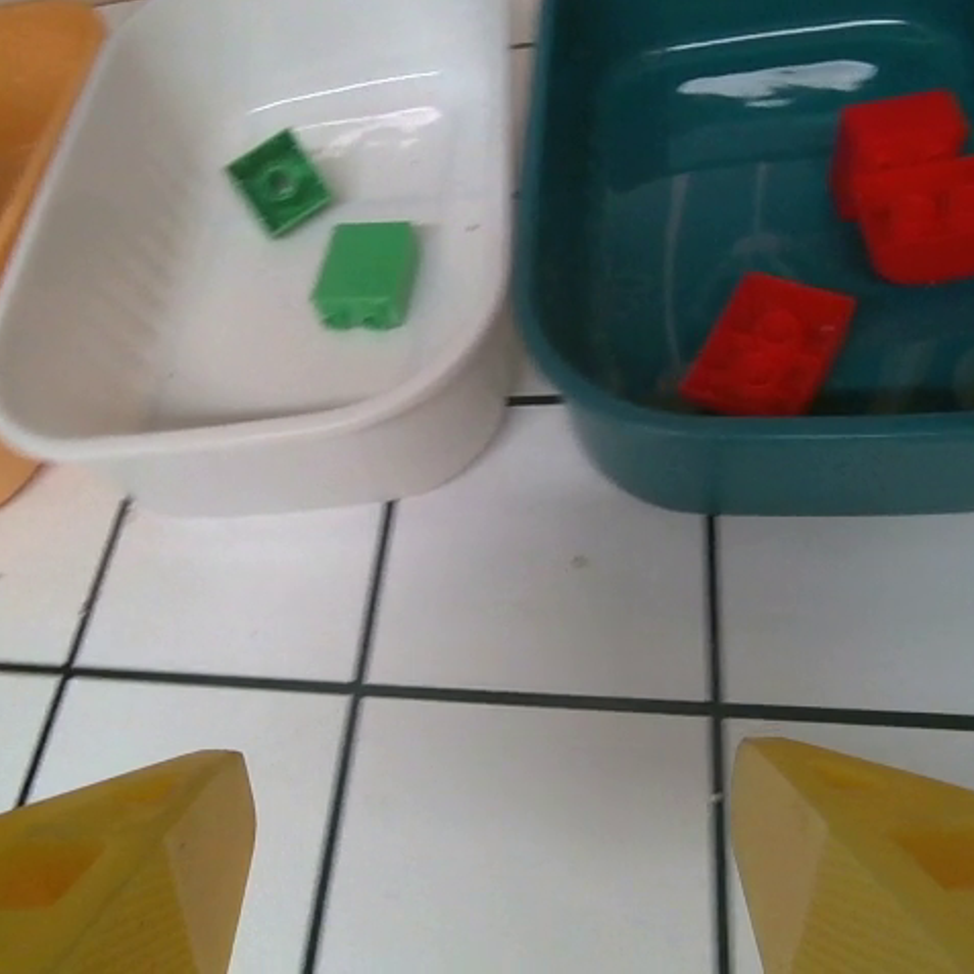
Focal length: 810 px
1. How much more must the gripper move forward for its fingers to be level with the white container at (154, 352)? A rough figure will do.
~0.23 m
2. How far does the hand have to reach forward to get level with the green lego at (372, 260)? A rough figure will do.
~0.23 m
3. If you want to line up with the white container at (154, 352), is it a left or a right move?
left
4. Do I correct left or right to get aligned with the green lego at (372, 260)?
left
